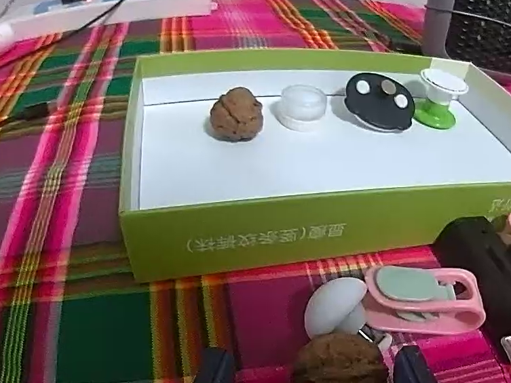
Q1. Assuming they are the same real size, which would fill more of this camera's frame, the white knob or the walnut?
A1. The white knob

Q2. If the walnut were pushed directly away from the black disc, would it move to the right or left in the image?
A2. Left

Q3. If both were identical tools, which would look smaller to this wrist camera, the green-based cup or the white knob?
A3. The green-based cup

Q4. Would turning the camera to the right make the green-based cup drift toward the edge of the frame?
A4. No

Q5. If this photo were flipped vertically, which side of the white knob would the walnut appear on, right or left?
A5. Left

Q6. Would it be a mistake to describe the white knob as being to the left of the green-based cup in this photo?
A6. No

